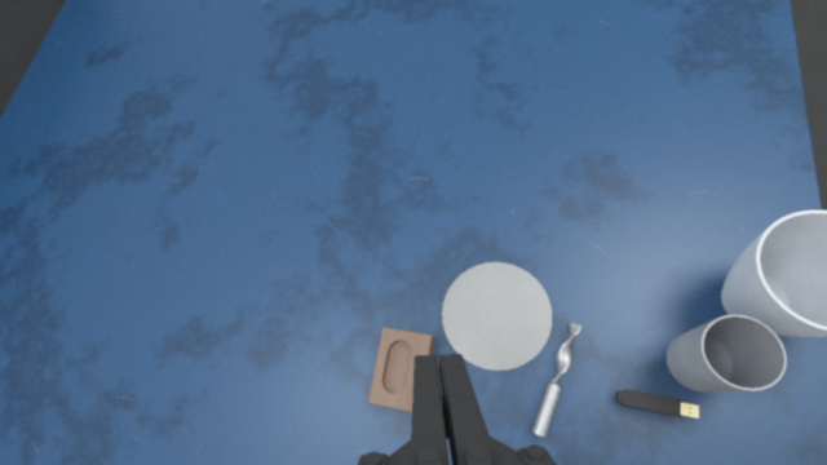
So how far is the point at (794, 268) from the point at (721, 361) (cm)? 8.5 cm
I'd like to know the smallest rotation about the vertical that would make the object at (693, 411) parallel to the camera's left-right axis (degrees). 12 deg
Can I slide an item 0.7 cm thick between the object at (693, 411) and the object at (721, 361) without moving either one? yep
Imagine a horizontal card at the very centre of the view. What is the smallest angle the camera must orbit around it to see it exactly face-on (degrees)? 24 deg
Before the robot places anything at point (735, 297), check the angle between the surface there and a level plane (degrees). 80 deg
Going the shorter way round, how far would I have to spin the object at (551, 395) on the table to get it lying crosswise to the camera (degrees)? 65 deg
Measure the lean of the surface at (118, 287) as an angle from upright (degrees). 90 deg
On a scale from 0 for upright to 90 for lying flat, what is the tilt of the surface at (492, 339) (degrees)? 90 deg
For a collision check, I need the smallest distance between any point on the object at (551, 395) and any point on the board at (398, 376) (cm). 8.5 cm
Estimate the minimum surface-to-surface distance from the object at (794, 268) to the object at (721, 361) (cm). 0.7 cm
